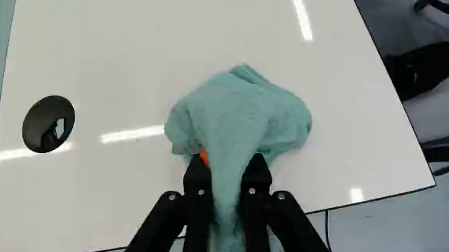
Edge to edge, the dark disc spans 8.7 cm.
